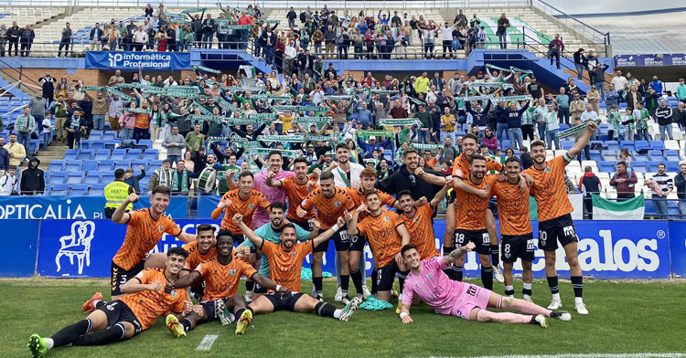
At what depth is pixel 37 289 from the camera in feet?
39.0

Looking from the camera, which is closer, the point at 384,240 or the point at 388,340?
the point at 388,340

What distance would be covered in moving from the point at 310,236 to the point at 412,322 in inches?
91.8

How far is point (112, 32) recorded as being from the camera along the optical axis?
30188 mm

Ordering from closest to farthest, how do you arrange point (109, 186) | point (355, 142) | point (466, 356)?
point (466, 356), point (109, 186), point (355, 142)

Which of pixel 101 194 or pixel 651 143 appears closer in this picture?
pixel 101 194

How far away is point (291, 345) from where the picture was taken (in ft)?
22.7

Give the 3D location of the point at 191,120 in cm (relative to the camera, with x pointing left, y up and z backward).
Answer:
(510, 199, -2002)

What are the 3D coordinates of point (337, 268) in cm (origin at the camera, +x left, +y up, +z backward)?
(9, -153, -1022)

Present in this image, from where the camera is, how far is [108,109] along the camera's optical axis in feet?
76.6

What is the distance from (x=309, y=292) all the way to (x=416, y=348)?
441cm

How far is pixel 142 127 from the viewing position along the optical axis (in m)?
21.7

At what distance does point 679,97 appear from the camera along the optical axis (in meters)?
25.3

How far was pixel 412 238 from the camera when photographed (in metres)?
9.72

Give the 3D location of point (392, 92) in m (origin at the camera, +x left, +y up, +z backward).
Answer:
(-2.00, 3.46, -23.80)

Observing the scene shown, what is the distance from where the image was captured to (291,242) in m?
9.09

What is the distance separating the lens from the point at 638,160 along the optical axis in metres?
19.9

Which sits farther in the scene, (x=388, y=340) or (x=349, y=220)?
(x=349, y=220)

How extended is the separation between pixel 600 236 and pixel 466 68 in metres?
19.7

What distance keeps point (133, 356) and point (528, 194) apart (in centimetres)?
624

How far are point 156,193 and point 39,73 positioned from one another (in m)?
26.4

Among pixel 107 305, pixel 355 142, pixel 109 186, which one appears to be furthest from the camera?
pixel 355 142

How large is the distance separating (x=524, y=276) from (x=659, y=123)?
15.7 meters
